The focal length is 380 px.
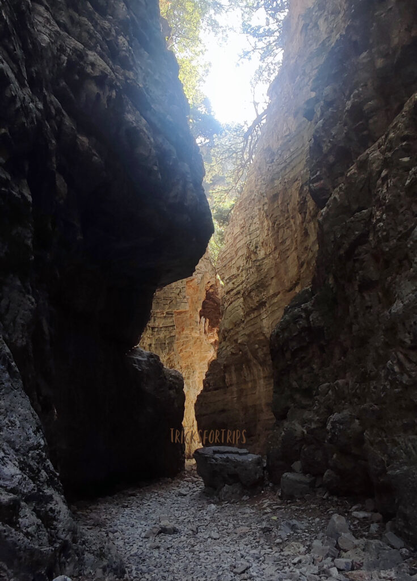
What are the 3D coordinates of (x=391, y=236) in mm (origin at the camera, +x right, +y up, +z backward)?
(2411, 708, -5000)

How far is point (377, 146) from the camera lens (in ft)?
19.5

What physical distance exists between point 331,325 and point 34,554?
18.9 feet

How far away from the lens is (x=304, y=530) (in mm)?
5000

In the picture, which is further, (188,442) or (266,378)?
(188,442)

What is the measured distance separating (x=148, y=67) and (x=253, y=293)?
7.55 m

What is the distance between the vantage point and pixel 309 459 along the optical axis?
666 cm

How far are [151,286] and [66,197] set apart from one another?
5296 millimetres

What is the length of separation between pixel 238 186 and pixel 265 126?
4.06 m

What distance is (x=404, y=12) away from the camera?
574 centimetres

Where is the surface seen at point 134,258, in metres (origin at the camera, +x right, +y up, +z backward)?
(-1.95, 0.84, -9.93)

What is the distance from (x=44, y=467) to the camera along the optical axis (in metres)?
3.65

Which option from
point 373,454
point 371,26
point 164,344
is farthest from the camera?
point 164,344

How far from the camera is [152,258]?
33.6 feet

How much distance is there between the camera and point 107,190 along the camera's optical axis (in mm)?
7688

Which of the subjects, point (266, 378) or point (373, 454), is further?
point (266, 378)

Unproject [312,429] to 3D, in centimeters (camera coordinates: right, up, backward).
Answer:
(184, -247, -673)

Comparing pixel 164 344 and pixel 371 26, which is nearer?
pixel 371 26

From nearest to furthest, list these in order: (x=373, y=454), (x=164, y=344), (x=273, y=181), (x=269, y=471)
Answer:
1. (x=373, y=454)
2. (x=269, y=471)
3. (x=273, y=181)
4. (x=164, y=344)

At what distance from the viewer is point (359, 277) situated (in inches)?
227

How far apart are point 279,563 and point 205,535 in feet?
5.74

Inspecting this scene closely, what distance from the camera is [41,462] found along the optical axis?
11.8 feet

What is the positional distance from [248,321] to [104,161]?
7931 mm
